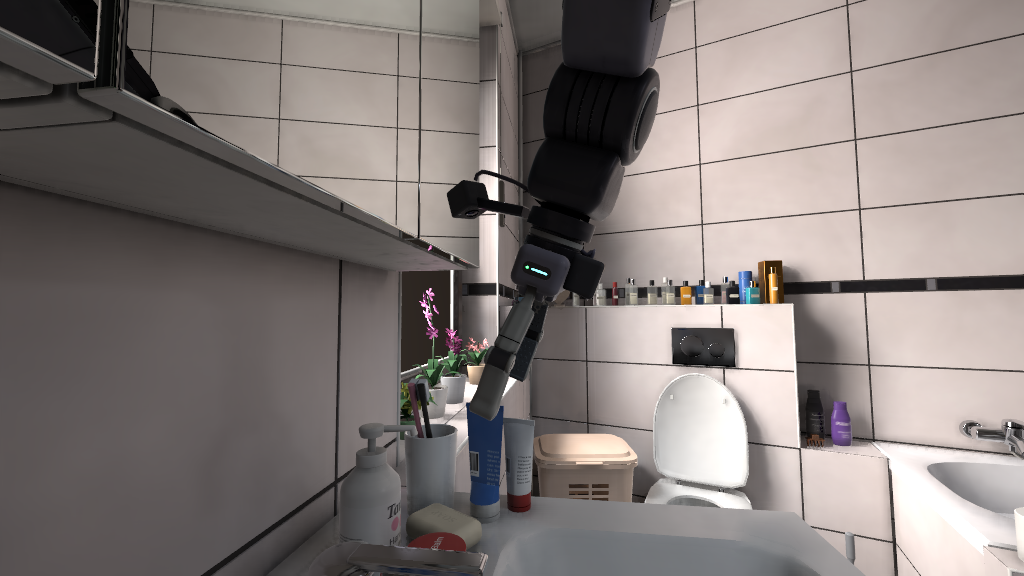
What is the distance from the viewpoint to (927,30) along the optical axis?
1.633 metres

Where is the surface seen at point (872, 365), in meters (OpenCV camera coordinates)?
(1.474, 0.317, 1.656)

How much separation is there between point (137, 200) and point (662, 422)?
6.132ft

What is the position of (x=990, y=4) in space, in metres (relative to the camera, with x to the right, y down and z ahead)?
(1.835, -1.087, 1.553)

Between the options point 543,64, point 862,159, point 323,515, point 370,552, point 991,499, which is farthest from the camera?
point 543,64

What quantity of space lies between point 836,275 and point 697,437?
91.0cm

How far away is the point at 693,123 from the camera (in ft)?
6.623

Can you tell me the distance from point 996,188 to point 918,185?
21.9 centimetres

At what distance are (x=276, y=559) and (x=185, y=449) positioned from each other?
182 millimetres

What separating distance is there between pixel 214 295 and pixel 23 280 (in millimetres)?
125

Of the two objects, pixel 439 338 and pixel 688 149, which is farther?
pixel 688 149

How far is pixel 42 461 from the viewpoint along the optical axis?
237 millimetres

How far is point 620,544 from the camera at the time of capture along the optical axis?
466 mm

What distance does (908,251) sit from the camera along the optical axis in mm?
1623

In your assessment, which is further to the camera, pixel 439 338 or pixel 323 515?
pixel 439 338

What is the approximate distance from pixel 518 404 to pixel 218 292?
143.3cm

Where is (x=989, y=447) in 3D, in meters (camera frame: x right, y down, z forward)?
(1.758, 0.587, 1.491)

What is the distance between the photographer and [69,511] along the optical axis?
0.249 m

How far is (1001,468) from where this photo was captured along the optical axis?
1403mm

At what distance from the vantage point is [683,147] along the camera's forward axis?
2.034m

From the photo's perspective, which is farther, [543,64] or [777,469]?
[543,64]

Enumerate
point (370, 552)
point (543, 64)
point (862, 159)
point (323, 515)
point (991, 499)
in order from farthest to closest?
point (543, 64) → point (862, 159) → point (991, 499) → point (323, 515) → point (370, 552)

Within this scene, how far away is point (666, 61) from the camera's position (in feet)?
6.872
